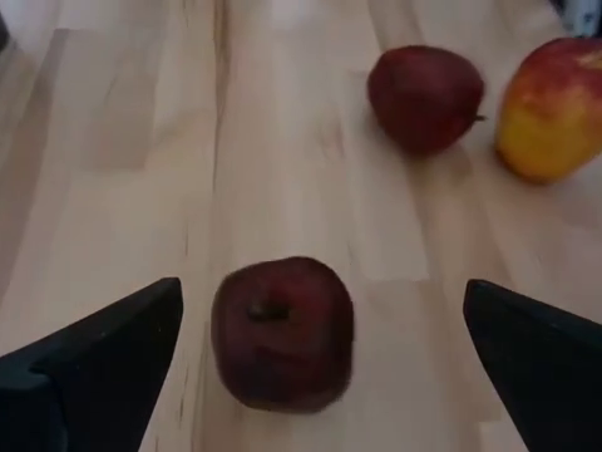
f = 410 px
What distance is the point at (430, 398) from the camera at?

approximately 0.210 metres

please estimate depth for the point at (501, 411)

approximately 0.209 metres

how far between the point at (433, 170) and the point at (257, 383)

approximately 0.204 metres

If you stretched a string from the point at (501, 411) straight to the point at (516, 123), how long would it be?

approximately 0.172 metres

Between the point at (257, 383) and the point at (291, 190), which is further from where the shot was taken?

the point at (291, 190)

